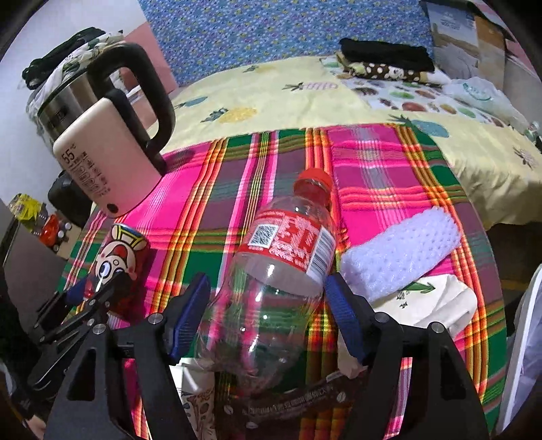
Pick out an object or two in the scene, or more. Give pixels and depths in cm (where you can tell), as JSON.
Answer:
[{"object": "bed", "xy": [305, 94], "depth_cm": 55.2}, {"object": "clear plastic bottle", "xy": [271, 288]}]

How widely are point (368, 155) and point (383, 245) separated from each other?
0.129m

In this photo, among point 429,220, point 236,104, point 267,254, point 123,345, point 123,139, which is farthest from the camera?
point 236,104

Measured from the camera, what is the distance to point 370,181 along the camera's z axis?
0.628 feet

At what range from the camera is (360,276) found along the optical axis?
126 mm

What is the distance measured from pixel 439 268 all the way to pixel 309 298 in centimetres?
12.1

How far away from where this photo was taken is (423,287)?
0.120m

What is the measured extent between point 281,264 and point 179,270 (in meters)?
0.121

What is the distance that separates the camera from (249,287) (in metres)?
0.104

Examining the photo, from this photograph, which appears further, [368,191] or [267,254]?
[368,191]

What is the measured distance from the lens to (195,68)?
94.3cm

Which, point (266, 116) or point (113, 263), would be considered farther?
point (266, 116)

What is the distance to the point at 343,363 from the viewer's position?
10.6cm

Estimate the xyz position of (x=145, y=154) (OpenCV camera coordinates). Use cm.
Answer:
(-17.2, -10.2, 25.3)

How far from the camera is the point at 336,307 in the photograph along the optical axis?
9.1 cm

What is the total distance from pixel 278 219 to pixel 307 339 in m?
0.085

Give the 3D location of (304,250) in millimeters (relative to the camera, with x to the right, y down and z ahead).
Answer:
(21, 13, 109)

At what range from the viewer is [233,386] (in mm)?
114
